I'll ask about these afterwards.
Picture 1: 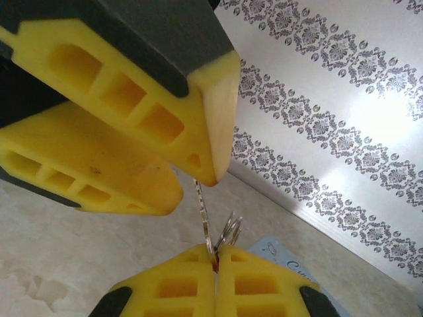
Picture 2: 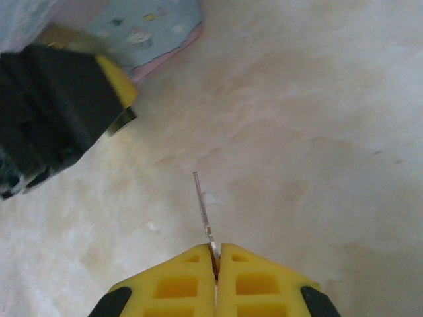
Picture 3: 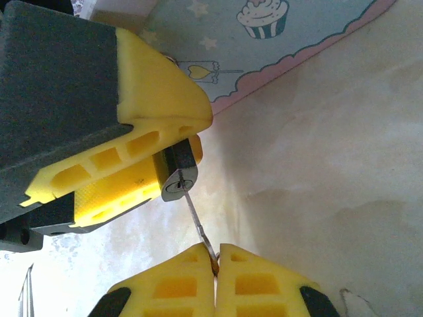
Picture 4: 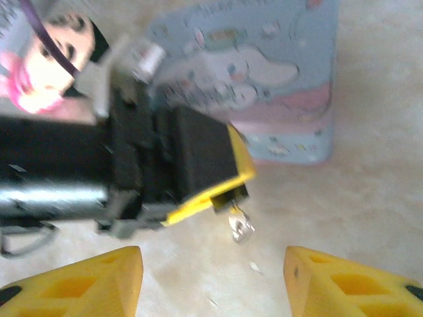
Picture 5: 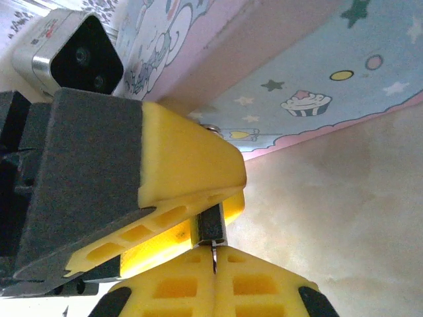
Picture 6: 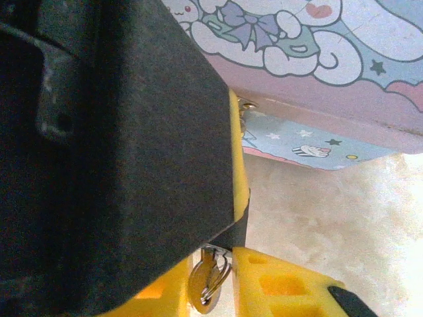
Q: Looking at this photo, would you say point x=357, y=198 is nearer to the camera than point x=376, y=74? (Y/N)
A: N
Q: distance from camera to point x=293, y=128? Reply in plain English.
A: It's about 11.9 centimetres away.
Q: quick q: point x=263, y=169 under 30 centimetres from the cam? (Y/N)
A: Y
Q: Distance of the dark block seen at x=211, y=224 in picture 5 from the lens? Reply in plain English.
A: It's about 8.9 centimetres away.
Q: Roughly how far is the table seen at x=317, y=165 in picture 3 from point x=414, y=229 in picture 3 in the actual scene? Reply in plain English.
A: Around 3.3 centimetres, point to point.
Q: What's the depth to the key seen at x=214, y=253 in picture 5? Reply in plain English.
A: The camera is 8.4 centimetres from the key seen at x=214, y=253 in picture 5.
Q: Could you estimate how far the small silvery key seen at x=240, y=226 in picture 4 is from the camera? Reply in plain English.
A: 21.6 centimetres, roughly.
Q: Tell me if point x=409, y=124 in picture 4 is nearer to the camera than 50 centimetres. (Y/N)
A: Y
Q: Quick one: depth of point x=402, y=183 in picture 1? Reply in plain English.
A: That's 51.9 centimetres.
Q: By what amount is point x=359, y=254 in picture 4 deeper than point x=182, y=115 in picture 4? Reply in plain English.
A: Estimated 2.5 centimetres.
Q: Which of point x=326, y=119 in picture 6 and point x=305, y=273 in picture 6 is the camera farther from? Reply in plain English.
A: It would be point x=326, y=119 in picture 6.
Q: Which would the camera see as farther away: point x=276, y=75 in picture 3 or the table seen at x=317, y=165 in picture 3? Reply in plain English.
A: point x=276, y=75 in picture 3
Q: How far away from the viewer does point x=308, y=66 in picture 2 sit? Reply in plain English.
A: Roughly 13.3 centimetres.
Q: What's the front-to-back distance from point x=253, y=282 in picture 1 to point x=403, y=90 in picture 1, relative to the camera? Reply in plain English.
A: by 39.3 centimetres
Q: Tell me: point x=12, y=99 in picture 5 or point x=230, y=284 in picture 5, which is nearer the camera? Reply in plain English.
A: That's point x=230, y=284 in picture 5.
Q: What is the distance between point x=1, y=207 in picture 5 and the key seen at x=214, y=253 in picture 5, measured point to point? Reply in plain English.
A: Looks like 6.7 centimetres.
